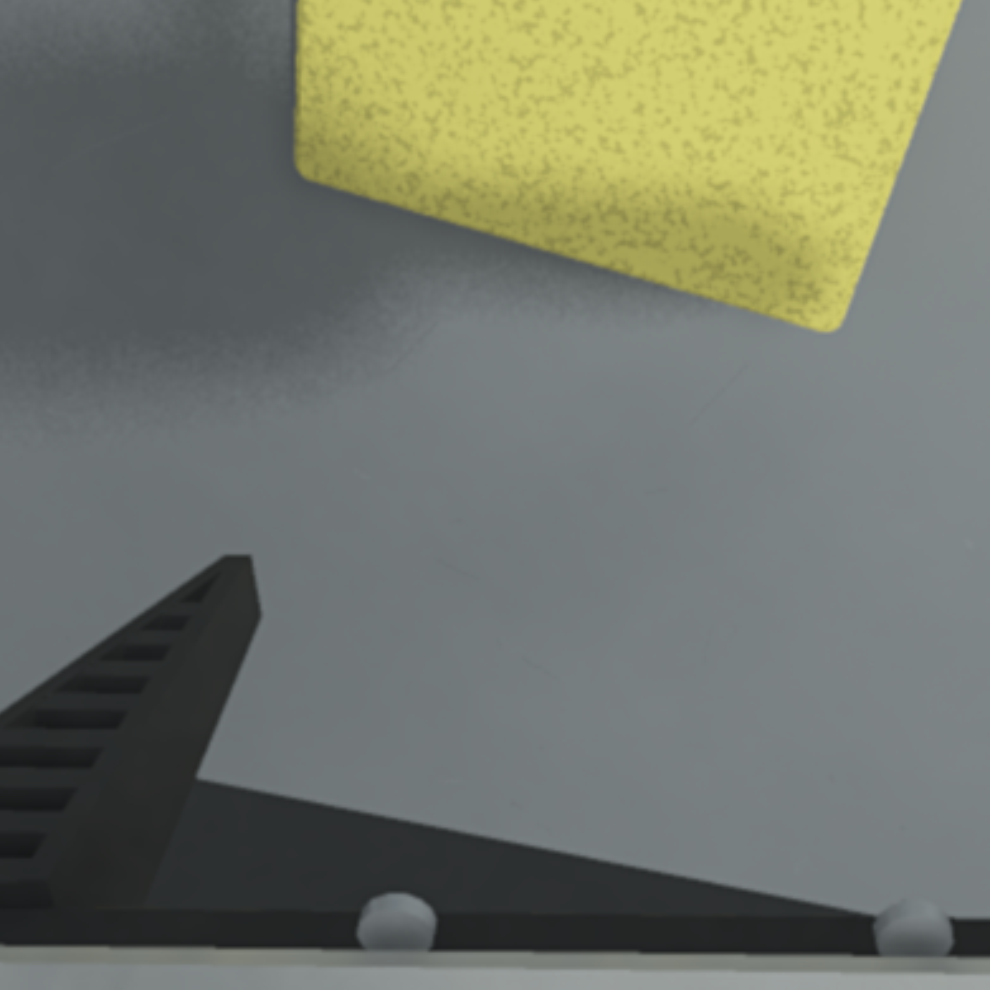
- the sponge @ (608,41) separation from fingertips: 11 cm.
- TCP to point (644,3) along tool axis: 10 cm.
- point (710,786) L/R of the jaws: Right.
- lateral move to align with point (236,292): Left: 10 cm.
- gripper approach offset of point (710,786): 16 cm.
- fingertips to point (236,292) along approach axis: 16 cm.
